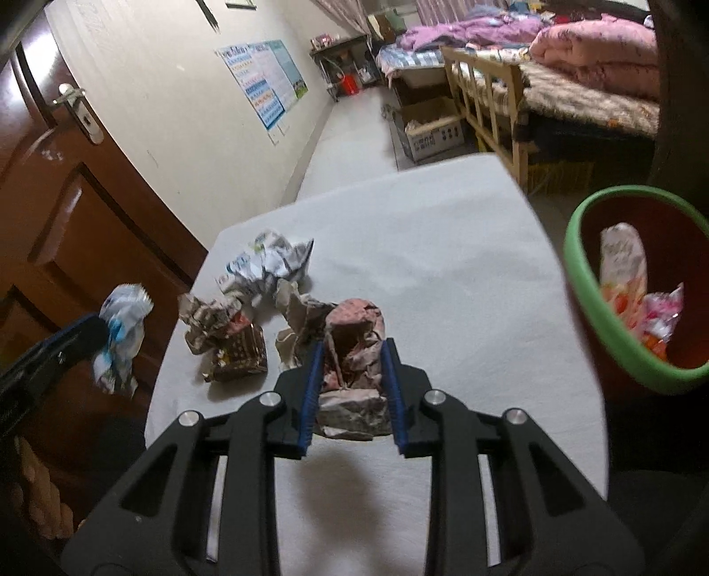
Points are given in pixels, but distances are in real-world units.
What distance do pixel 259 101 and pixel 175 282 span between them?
1.217 m

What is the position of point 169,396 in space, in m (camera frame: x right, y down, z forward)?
(-0.258, 0.167, 0.294)

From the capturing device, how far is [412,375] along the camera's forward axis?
0.090 meters

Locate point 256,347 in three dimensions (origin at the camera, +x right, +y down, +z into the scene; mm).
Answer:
(-98, 71, 263)

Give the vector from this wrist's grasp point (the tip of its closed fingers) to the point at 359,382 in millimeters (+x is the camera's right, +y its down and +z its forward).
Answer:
(2, 8, -18)

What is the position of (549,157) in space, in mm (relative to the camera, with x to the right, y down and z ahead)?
(492, -300, 500)

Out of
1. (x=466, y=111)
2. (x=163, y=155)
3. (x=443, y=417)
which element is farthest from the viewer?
(x=466, y=111)

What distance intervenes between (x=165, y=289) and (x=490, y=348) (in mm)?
635

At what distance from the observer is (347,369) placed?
114 millimetres

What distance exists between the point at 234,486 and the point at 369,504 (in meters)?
0.171

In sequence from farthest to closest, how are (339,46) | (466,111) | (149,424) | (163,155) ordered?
1. (339,46)
2. (466,111)
3. (163,155)
4. (149,424)

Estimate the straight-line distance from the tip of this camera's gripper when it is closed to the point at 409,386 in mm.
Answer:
48

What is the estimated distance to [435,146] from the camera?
44.81 inches

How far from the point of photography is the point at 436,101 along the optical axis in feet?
3.516

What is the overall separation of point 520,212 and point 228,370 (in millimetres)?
367

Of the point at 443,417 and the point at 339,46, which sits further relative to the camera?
the point at 339,46

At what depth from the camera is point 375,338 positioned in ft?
0.398

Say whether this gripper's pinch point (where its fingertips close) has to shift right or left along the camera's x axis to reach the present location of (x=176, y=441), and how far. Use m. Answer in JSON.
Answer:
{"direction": "left", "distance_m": 0.048}

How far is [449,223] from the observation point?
0.295m

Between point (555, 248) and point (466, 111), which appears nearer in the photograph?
point (555, 248)

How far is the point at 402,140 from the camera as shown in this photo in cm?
118.7

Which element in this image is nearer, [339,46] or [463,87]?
[463,87]

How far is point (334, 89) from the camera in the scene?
259.8 cm

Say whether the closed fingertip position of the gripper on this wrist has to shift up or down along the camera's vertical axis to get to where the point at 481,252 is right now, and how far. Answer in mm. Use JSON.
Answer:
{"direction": "up", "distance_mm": 62}

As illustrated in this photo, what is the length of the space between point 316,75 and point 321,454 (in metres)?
3.172

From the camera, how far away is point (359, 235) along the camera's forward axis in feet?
1.118

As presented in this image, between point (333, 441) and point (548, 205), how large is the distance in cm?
98.9
